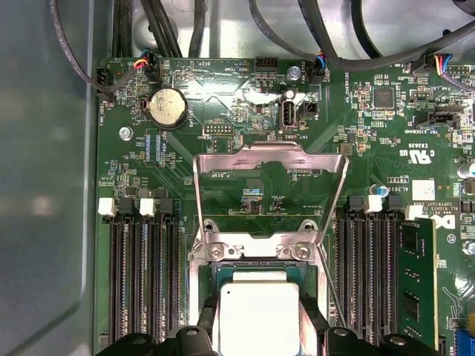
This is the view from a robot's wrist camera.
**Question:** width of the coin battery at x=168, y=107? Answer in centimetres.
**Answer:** Around 2.2 centimetres.

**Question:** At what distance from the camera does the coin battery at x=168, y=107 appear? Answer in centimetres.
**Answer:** Around 16.0 centimetres.

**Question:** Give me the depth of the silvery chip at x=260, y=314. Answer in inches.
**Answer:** Around 5.7 inches.

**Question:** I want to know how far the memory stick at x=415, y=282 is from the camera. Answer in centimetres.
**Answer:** Around 14.4 centimetres.

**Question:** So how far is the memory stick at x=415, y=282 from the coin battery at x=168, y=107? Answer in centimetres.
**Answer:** Around 15.5 centimetres.

